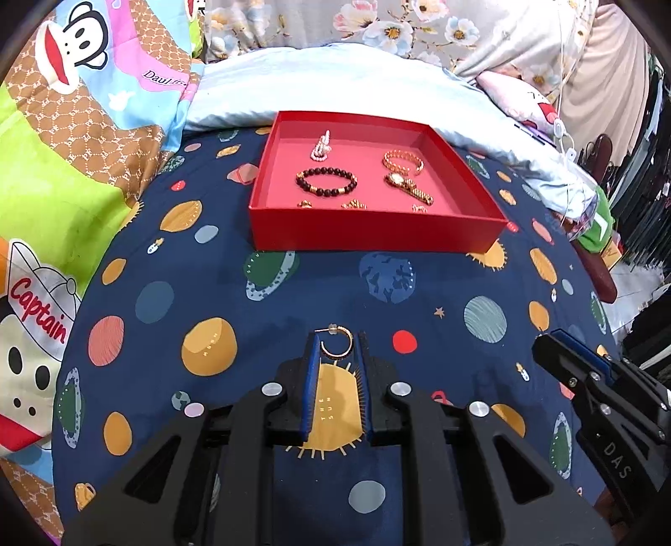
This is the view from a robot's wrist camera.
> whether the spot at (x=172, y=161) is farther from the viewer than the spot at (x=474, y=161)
no
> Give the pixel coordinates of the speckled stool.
This photo doesn't show any speckled stool.
